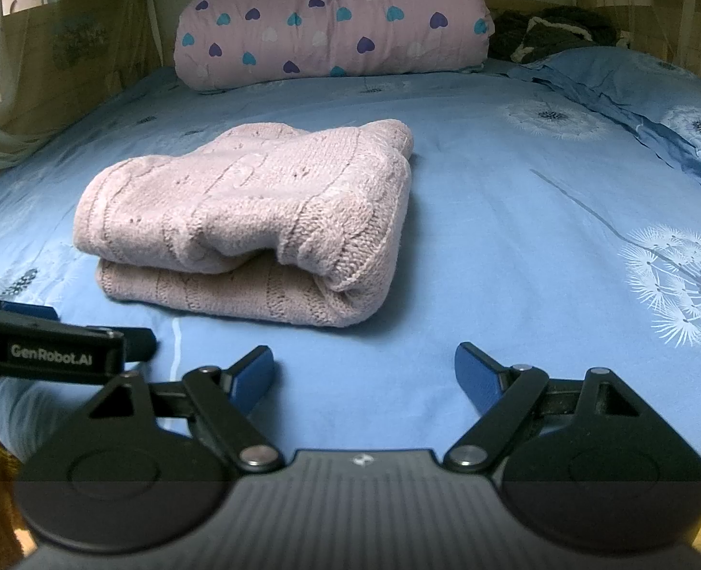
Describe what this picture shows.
A folded pink knitted item lies on a blue bed sheet with a dandelion print, with a heart-patterned roll behind it and black gripper parts in the foreground.

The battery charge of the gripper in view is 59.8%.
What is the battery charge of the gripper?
59.8%

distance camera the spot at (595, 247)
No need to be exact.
The spot at (595, 247) sits about 20 cm away.

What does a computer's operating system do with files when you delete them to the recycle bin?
It keeps them there so they can be restored until the bin is emptied.

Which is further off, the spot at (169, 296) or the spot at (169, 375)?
I think the spot at (169, 296).

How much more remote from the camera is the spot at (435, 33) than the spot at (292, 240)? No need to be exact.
That's about 52 cm.

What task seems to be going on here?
Folding a knitted item

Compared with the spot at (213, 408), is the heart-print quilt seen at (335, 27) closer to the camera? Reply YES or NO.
NO.

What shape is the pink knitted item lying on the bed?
Roughly rectangular

